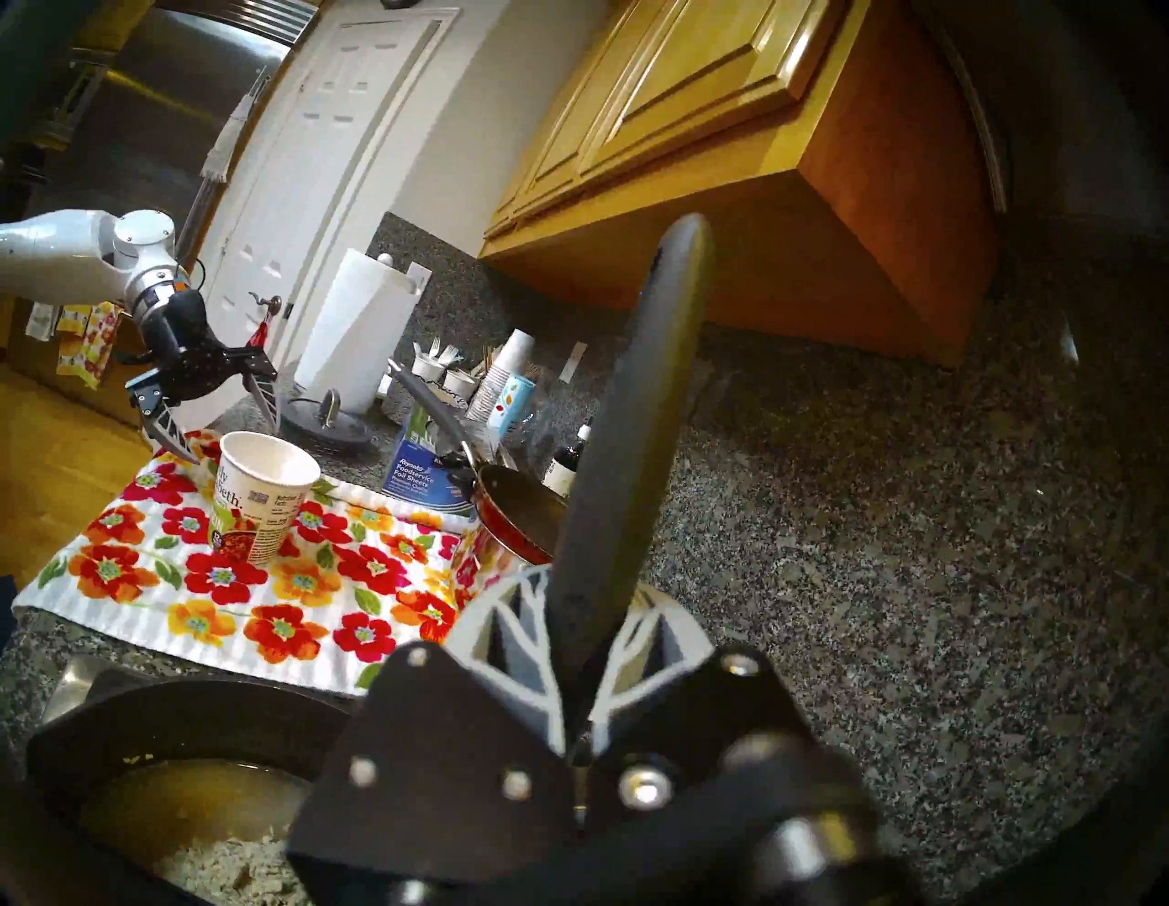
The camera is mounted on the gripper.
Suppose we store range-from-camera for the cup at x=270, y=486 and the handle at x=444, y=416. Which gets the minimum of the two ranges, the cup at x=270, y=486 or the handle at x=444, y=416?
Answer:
the cup
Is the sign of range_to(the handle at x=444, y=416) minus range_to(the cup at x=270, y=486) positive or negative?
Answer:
positive
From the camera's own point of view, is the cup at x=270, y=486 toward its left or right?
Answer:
left
